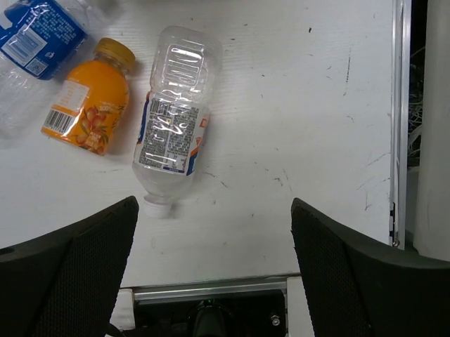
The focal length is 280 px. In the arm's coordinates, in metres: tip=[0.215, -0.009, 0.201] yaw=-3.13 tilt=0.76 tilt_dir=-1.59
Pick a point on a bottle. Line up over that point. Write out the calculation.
Bottle: at (188, 56)
Where the gripper would land: (216, 166)
Gap right in the image ≈ -0.027 m
Gap up in the image ≈ 0.113 m
Image right, in the arm's axes = (cos(yaw), sin(yaw)) = (cos(-3.13), sin(-3.13)) = (-1.000, -0.012)
Image up, in the arm's axes = (-sin(yaw), cos(yaw)) = (0.012, -1.000)
Move = gap right × image right + gap up × image up = -0.027 × (-1.000, -0.012) + 0.113 × (0.012, -1.000) = (0.028, -0.113) m
Goal = tip + move = (0.215, -0.009) + (0.028, -0.113) = (0.243, -0.122) m
Distance to move = √(0.028² + (-0.113)²) = 0.116 m
Lined up already (within 0.02 m)? 0.116 ≥ 0.02, so no
